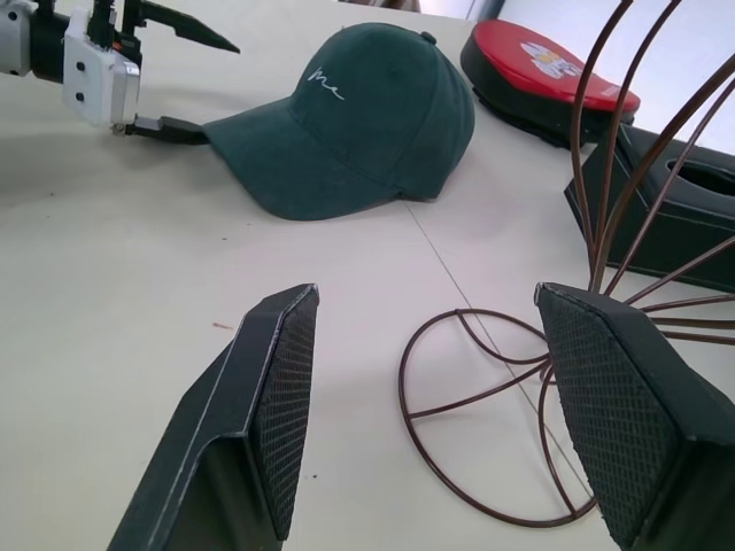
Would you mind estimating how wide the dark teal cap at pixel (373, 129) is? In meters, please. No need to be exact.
About 0.13 meters.
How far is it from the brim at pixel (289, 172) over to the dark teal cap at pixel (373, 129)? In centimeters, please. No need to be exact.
It's about 8 centimeters.
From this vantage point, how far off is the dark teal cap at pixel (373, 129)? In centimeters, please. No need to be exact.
Roughly 38 centimeters.
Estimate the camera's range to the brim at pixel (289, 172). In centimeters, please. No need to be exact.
Close to 37 centimeters.
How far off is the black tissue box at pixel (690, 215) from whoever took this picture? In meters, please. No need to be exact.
Depth: 0.38 meters.
